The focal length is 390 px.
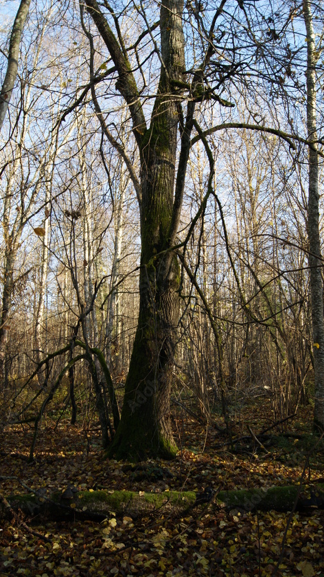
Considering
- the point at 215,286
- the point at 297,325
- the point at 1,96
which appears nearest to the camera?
the point at 1,96

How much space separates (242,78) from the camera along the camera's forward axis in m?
3.71

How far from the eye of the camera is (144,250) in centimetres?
492

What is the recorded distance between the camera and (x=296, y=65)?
342 centimetres

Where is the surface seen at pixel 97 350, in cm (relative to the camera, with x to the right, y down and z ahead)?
(-88, 84, 521)

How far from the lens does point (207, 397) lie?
488 centimetres

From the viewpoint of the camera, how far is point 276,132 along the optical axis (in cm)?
413

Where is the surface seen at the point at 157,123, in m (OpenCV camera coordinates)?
(-0.06, -2.08, 4.94)

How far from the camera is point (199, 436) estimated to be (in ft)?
18.6

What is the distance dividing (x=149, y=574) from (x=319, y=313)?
4540 mm

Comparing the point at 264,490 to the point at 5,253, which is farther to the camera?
the point at 5,253

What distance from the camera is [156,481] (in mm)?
4031

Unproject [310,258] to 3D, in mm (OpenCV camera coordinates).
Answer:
(2486, -508, 6551)

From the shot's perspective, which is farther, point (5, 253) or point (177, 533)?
point (5, 253)

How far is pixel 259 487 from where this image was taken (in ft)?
12.7

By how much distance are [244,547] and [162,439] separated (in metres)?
1.74

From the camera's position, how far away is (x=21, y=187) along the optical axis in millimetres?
4219

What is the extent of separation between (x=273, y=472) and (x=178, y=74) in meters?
4.82

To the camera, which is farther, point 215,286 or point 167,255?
point 215,286

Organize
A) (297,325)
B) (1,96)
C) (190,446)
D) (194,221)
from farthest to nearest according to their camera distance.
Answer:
1. (297,325)
2. (190,446)
3. (194,221)
4. (1,96)

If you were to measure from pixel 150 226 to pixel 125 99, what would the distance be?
1753mm

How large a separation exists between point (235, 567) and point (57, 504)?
164 cm

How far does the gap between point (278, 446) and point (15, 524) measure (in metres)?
3.36
